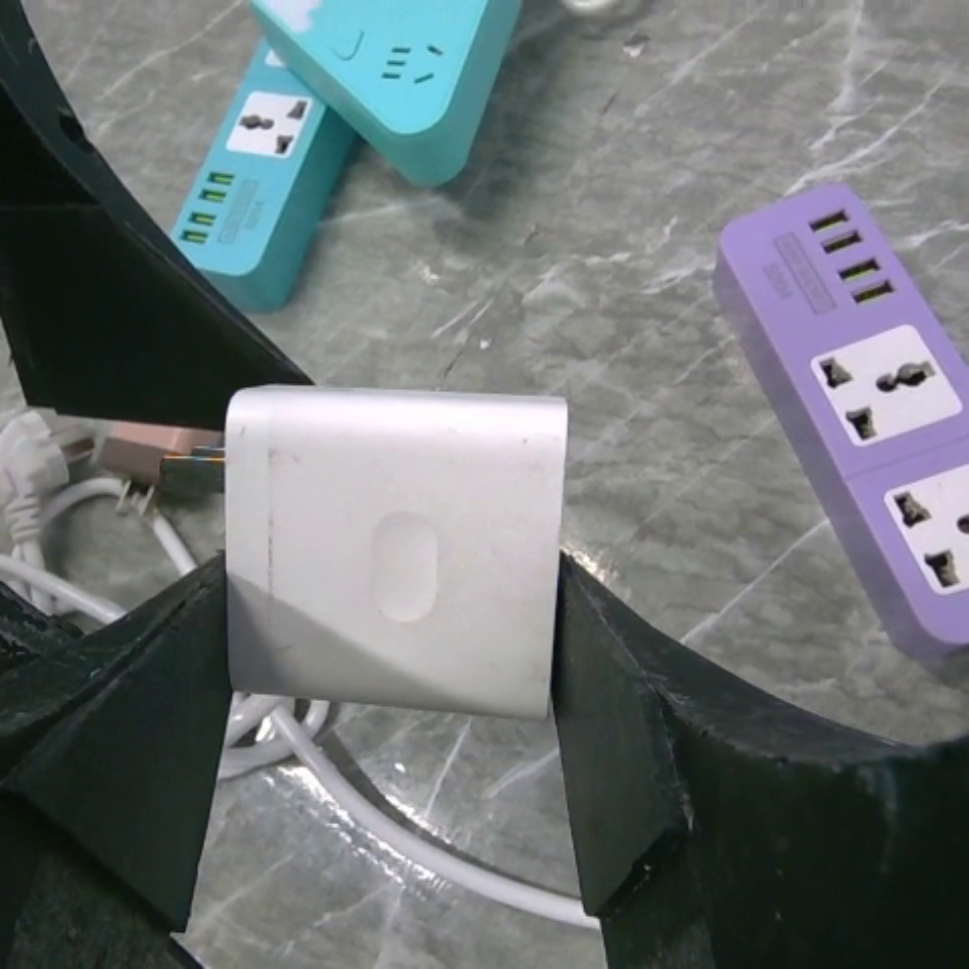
Question: Tracing a straight line with your finger from the purple power strip at 935,499 toward the slim teal power strip at 267,180, do you move right or left?
Answer: Left.

Question: Which would a tape measure from the camera show a bigger reading for, the purple power strip at 935,499 or the plug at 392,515?
Answer: The purple power strip.

Question: If you kept only the pixel columns with index below width / 2, would the slim teal power strip at 267,180 still be visible?
Answer: Yes.

Question: As the camera sees it, on which side, left or right, is the plug free to be touched without a sideways swipe also catching the purple power strip at 935,499?
Answer: Left.

Question: Leaving out the nearer of the purple power strip at 935,499 and the slim teal power strip at 267,180 to the camera, is the purple power strip at 935,499 the one left?
Answer: No.

